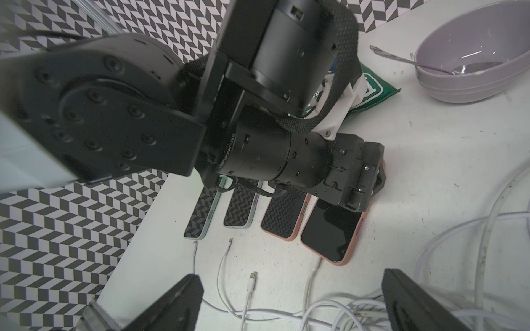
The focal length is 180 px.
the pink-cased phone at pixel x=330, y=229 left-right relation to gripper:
Right.
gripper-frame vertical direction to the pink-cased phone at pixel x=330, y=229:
Down.
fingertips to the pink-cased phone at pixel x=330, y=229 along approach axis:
12.0 centimeters.
